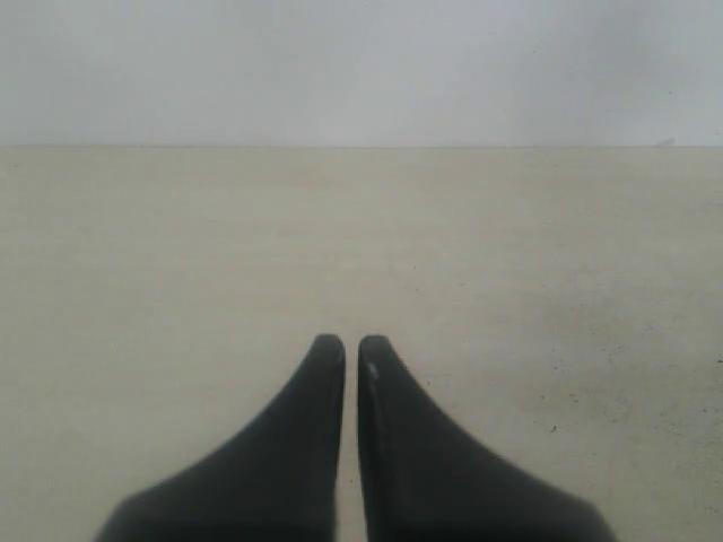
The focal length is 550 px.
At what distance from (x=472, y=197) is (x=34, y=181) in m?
0.48

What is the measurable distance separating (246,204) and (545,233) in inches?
11.61

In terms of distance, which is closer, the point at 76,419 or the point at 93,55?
the point at 76,419

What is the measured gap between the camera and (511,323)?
41.2 centimetres

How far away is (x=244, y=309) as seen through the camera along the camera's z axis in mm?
431

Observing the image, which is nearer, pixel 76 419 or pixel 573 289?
pixel 76 419

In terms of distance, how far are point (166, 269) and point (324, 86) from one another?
0.945ft

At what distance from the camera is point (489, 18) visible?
59.2 cm

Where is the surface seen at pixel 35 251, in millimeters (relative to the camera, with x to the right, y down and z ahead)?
(-290, 5, 504)

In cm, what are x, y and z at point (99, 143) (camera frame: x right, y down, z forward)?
(-32.1, -12.6, 69.4)

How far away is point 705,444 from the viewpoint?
32.3 centimetres

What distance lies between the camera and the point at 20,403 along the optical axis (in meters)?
0.36

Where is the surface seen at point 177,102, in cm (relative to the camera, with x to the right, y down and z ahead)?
(-21.2, -16.8, 65.3)

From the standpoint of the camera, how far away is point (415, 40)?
0.61m

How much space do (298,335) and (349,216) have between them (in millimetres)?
177

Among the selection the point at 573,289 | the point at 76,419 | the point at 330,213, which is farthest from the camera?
the point at 330,213

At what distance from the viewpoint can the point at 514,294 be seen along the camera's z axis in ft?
1.45

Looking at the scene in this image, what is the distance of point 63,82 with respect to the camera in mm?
641

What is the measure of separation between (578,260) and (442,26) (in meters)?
0.29

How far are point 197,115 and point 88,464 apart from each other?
0.44 m

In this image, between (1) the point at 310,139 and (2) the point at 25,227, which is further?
(1) the point at 310,139

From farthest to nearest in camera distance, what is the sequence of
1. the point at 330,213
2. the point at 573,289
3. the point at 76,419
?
the point at 330,213, the point at 573,289, the point at 76,419

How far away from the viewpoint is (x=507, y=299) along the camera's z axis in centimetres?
43.6
